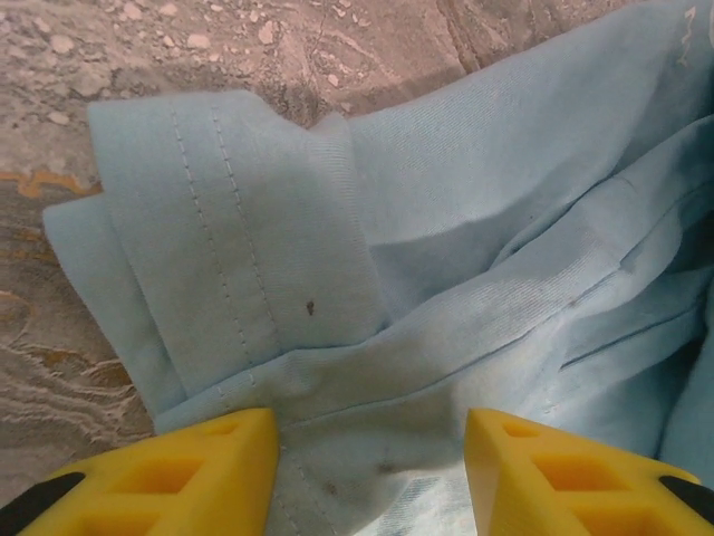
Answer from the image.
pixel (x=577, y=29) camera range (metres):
0.130
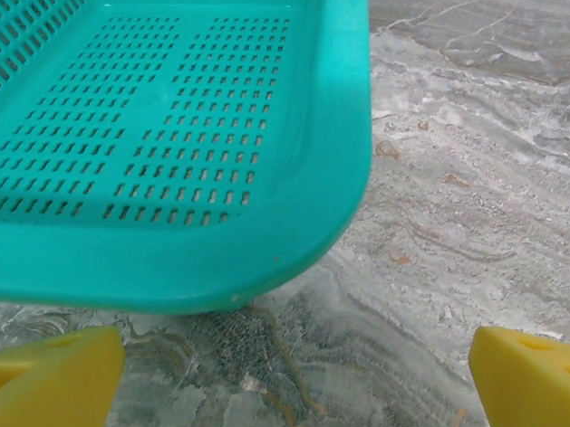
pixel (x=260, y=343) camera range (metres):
0.149
